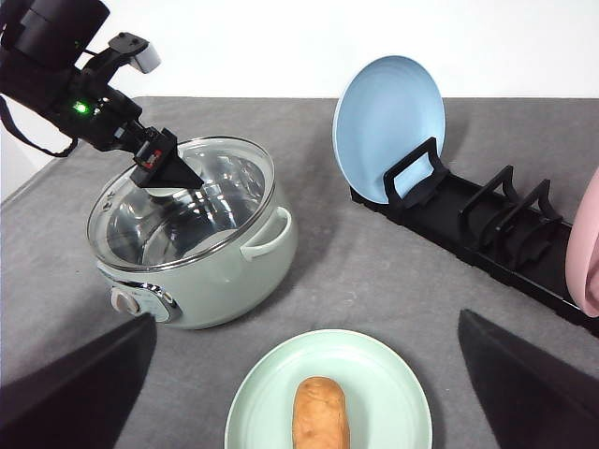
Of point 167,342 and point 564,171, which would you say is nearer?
point 167,342

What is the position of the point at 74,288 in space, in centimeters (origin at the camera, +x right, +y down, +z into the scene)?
(-35.7, 10.0, 65.1)

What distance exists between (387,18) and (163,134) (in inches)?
19.47

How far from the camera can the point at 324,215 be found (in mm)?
653

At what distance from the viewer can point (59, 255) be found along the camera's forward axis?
71.5cm

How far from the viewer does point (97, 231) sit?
52.5 cm

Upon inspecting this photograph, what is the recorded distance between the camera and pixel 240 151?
1.918ft

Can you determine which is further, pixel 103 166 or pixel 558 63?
pixel 103 166

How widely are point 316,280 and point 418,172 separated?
0.228 m

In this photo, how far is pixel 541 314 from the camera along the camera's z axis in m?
0.468

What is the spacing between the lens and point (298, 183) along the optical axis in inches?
28.41

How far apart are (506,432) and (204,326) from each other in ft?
1.524

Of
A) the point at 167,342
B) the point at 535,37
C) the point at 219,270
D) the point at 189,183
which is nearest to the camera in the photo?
the point at 219,270

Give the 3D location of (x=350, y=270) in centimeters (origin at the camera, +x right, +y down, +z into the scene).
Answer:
(5.7, 6.4, 56.5)

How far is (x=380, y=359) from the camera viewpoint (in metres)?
0.453

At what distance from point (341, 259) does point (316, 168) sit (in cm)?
21.6

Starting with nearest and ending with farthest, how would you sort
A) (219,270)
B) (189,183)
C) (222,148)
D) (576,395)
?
(576,395) < (219,270) < (189,183) < (222,148)

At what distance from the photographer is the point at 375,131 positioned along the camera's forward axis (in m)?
0.604

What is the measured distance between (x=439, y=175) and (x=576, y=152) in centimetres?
20.8

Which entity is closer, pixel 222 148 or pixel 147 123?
pixel 222 148

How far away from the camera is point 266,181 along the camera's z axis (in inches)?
20.43

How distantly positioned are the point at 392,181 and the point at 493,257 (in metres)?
0.164

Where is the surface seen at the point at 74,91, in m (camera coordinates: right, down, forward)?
(-0.213, -0.121, 0.389)
